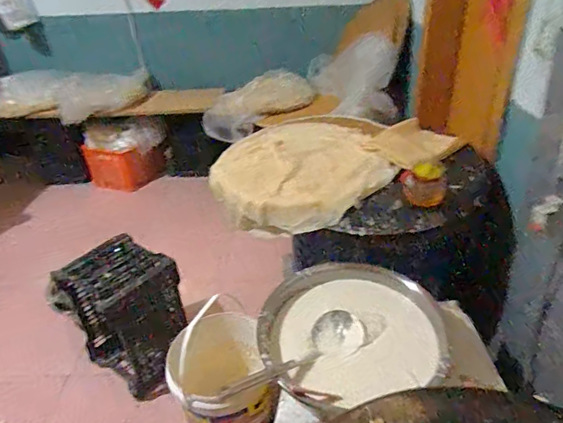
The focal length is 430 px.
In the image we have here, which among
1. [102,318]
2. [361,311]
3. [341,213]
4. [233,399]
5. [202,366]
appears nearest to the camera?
[361,311]

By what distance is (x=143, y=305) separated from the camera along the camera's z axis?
169.9 cm

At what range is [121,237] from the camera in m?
1.590

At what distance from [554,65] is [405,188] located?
1.379ft

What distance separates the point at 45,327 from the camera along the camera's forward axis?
176.4 cm

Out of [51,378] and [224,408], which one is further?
[51,378]

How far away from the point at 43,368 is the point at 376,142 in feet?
5.018

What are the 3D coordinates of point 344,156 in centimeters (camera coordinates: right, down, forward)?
(18.2, -15.7, 121.7)

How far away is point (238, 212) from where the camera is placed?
117.6 centimetres

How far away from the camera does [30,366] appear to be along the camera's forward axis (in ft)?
5.649

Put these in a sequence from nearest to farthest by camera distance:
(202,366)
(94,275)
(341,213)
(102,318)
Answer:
(341,213)
(202,366)
(94,275)
(102,318)

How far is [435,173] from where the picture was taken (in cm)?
102.2

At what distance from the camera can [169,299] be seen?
166.5 centimetres

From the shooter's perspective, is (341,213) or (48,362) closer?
(341,213)

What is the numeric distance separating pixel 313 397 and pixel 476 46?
1.054m

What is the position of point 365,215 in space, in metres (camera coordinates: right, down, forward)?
(0.209, 0.009, 1.054)

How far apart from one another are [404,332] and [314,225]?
341 millimetres

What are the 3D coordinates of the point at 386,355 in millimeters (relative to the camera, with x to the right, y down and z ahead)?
(211, 286, 841)

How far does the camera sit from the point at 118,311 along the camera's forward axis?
5.582ft

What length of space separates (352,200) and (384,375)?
43.2cm

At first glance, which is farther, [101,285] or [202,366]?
[101,285]

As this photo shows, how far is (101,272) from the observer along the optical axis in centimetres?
157.2

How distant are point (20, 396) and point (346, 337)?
4.719ft
